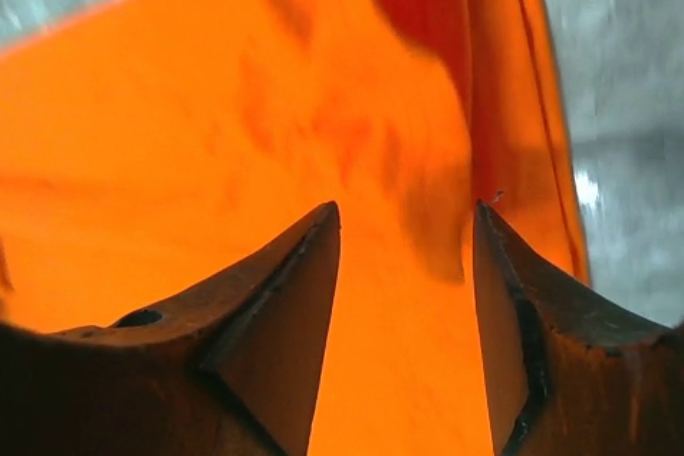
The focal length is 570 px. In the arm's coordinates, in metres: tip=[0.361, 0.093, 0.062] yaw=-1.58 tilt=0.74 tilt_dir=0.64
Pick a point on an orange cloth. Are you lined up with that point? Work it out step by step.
Orange cloth: pixel (357, 61)
Where the gripper would land if it went straight down: (471, 169)
Offset right in the picture ≈ -0.045 m
Offset up in the picture ≈ 0.032 m
Picture right, in the arm's axes = (cos(yaw), sin(yaw)) = (cos(-1.58), sin(-1.58)) = (-0.009, -1.000)
Picture up, in the arm's axes = (-sin(yaw), cos(yaw)) = (1.000, -0.009)
Move = offset right × picture right + offset up × picture up = -0.045 × (-0.009, -1.000) + 0.032 × (1.000, -0.009) = (0.032, 0.045) m
New position = tip + move = (0.361, 0.093) + (0.032, 0.045) = (0.393, 0.138) m
Length of the move = √(0.032² + 0.045²) = 0.055 m
Lined up (within 0.02 m)? 0.055 ≥ 0.02, so no
